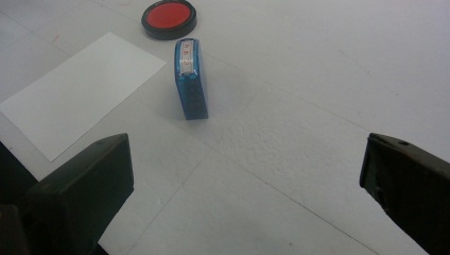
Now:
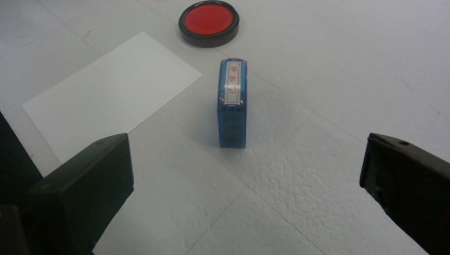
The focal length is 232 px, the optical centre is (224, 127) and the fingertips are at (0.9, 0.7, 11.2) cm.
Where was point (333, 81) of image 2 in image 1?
[281, 56]
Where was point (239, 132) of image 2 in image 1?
[200, 104]
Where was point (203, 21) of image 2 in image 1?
[163, 17]
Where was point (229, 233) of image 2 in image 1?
[199, 187]
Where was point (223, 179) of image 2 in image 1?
[190, 145]
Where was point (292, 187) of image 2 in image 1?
[251, 144]
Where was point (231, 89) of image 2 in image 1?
[185, 61]
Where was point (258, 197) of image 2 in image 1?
[222, 156]
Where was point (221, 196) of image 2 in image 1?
[189, 159]
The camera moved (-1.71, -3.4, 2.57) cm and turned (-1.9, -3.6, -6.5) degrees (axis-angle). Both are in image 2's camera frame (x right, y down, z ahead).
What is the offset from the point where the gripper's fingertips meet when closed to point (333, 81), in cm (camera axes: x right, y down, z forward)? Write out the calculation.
Match in image 1: (281, 56)
Lens distortion: small
With the camera's turn undone = (281, 56) rotated by (1.9, 3.6, 6.5) degrees = (306, 54)
Parallax in x = 306 − 333 = -27 px
Pixels from centre = 306 − 224 = 82 px
Depth = (focal length × move right − pixels from centre × move ahead) ÷ parallax = (232 × (-1.71) − 82 × 2.57) ÷ (-27) = (-396.72 − 210.74) ÷ (-27) = -607.46 ÷ (-27) = 22.5 cm
Right of the camera = (x − centre x) × depth ÷ focal length = (333 − 224) × 22.5 ÷ 232 = 10.6 cm
Down from the camera = (y − centre y) × depth ÷ focal length = (81 − 127) × 22.5 ÷ 232 = -4.5 cm
From the fingertips = (right, down, depth) − fingertips = (10.6, -4.5, 22.5) − (0.9, 0.7, 11.2) = (9.7, -5.2, 11.3) cm
Between the fingers? no
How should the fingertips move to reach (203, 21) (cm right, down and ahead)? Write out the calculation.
Match in image 1: (163, 17)
Lens distortion: small
With the camera's turn undone = (163, 17) rotated by (1.9, 3.6, 6.5) degrees = (191, 3)
Parallax in y = 3 − 21 = -18 px
Pixels from centre = 3 − 127 = -124 px
Depth = (focal length × move down − pixels from centre × move ahead) ÷ parallax = (232 × (-3.4) − (-124) × 2.57) ÷ (-18) = (-788.8 − (-318.68)) ÷ (-18) = -470.12 ÷ (-18) = 26.1 cm
Right of the camera = (x − centre x) × depth ÷ focal length = (203 − 224) × 26.1 ÷ 232 = -2.4 cm
Down from the camera = (y − centre y) × depth ÷ focal length = (21 − 127) × 26.1 ÷ 232 = -11.9 cm
From the fingertips = (right, down, depth) − fingertips = (-2.4, -11.9, 26.1) − (0.9, 0.7, 11.2) = (-3.3, -12.6, 14.9) cm
Between the fingers? no
